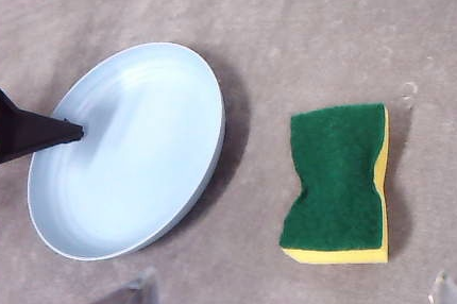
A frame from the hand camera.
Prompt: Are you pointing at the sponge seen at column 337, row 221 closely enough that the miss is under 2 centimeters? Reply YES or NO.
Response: NO.

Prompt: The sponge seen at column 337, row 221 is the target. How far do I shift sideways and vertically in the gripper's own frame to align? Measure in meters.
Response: right by 0.02; down by 0.05

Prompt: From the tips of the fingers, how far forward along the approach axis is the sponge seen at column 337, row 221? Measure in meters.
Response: 0.15

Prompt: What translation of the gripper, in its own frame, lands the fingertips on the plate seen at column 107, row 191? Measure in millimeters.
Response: left by 167; down by 79; forward by 278

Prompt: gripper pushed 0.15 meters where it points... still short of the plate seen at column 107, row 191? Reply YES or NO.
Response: YES.

